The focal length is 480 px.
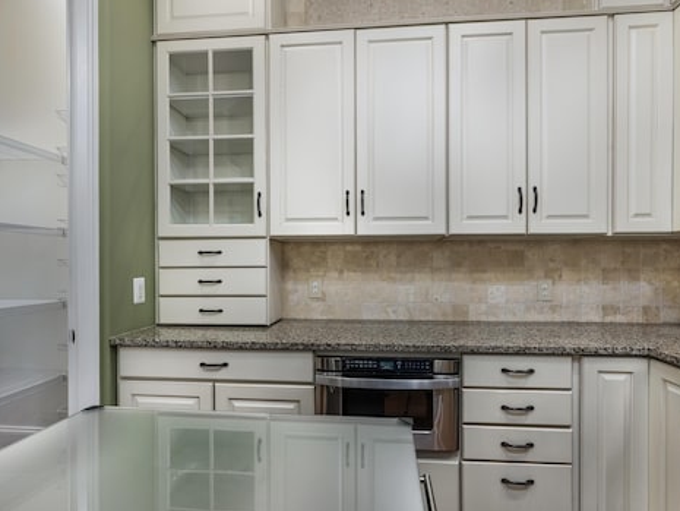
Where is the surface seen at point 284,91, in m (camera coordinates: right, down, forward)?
(-0.29, -0.84, 2.47)

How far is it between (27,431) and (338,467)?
1.89m

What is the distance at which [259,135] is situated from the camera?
8.14ft

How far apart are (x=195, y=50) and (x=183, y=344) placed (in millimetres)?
1527

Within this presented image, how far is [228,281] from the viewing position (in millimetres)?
2493

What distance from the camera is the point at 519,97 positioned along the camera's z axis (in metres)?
2.37

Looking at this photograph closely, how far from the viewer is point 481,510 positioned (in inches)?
81.4

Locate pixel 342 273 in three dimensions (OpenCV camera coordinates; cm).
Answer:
(1, 10, 280)

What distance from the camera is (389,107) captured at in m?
2.43

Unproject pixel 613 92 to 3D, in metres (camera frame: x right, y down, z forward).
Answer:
(1.30, -0.77, 2.34)

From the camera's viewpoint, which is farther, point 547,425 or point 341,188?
point 341,188

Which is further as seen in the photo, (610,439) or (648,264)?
(648,264)

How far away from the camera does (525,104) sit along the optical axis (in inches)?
93.3

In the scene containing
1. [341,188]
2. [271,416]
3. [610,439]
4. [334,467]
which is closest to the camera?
[334,467]

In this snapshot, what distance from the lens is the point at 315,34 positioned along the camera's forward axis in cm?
244

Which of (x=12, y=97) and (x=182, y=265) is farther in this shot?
(x=182, y=265)

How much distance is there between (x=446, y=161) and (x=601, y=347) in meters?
1.09

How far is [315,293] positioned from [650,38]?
2.10 m

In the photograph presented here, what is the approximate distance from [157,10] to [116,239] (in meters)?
1.26

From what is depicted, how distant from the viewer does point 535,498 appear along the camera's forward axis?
6.73ft

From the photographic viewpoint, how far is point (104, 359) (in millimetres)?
2126

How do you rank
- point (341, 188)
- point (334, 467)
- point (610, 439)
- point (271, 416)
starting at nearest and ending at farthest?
point (334, 467) < point (271, 416) < point (610, 439) < point (341, 188)

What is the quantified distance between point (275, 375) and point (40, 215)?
4.16 ft
